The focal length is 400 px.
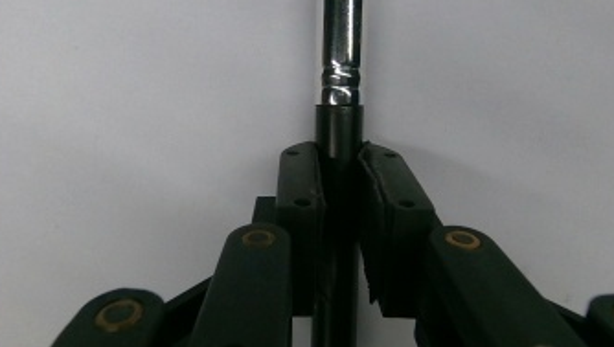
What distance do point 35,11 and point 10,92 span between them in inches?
0.92

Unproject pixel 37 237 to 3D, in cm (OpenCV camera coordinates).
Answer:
(-7.6, 1.8, 11.2)

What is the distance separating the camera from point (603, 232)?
10.7cm

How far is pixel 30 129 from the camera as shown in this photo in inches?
4.28

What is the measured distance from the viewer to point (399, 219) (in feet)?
0.23

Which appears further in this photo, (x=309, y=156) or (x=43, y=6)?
(x=43, y=6)

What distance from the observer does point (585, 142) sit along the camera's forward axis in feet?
0.34

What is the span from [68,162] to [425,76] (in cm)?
10.0

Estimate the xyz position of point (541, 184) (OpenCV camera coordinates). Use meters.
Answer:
(0.062, 0.003, 0.106)

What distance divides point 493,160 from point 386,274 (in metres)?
0.05

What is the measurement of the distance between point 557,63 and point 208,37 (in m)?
0.09

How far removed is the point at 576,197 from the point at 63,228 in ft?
0.46

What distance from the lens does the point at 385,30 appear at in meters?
0.10

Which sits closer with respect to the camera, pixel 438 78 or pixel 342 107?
pixel 342 107

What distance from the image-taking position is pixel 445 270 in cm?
6.2

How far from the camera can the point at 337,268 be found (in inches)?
3.47

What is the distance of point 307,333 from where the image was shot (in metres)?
0.10

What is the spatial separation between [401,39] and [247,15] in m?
0.04

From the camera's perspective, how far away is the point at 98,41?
106mm

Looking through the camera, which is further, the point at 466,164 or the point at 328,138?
the point at 466,164

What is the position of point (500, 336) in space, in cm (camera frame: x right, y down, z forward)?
(2.4, 2.0, 5.0)
